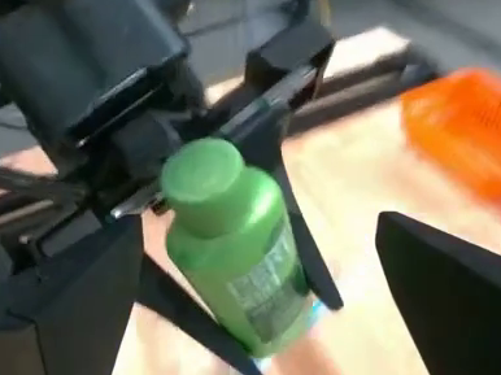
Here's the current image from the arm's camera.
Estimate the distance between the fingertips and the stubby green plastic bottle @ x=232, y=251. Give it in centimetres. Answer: around 1.1 centimetres
